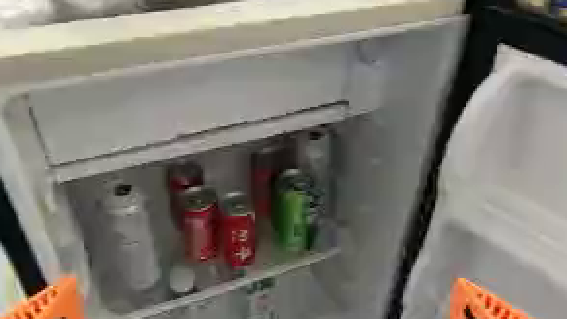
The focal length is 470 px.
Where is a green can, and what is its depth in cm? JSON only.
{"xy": [293, 187], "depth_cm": 64.9}
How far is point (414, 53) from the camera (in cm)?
49.8
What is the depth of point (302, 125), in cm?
55.7
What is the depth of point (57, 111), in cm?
41.6
